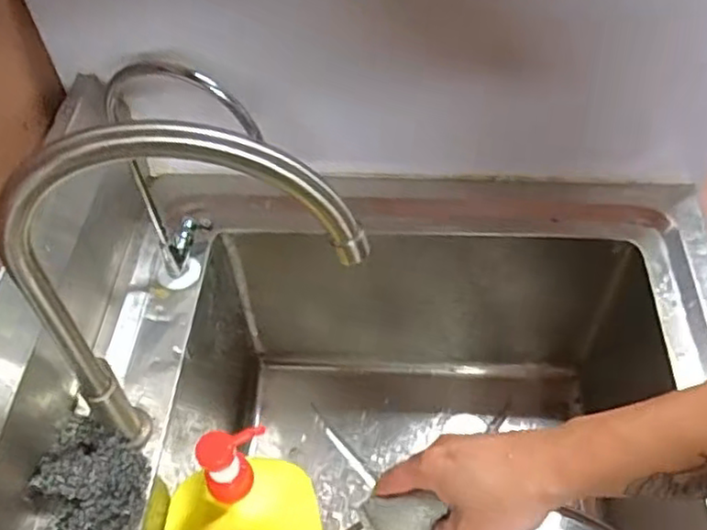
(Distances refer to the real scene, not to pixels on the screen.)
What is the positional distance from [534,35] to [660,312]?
0.985 feet

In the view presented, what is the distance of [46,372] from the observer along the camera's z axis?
1.803 feet

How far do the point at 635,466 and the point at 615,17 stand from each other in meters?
0.426

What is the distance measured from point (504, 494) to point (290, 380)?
532mm

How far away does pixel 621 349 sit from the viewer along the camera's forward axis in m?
0.802

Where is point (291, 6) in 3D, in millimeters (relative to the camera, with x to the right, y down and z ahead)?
(-55, -229, 605)

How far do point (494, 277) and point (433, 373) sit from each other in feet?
0.542

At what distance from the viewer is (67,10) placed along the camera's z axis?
629 millimetres

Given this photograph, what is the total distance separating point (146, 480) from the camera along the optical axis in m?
0.529

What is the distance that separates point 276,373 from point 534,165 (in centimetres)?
43.6

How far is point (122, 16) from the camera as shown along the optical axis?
628mm

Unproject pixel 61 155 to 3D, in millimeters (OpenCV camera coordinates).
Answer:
(-142, -53, 336)

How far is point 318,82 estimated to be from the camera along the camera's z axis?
675mm

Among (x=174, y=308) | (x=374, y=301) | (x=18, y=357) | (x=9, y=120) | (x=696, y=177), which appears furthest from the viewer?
(x=374, y=301)

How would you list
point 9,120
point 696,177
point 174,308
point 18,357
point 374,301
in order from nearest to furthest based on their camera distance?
1. point 18,357
2. point 9,120
3. point 174,308
4. point 696,177
5. point 374,301

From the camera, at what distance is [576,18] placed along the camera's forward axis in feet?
2.055

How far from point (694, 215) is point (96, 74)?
62.7cm

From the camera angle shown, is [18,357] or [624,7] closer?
[18,357]

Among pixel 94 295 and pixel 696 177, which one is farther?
pixel 696 177

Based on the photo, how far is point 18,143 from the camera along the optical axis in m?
0.611

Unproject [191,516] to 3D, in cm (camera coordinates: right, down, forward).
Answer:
(-13.5, 21.0, 55.6)

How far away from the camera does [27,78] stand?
63.0 centimetres

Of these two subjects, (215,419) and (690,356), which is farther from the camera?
(215,419)
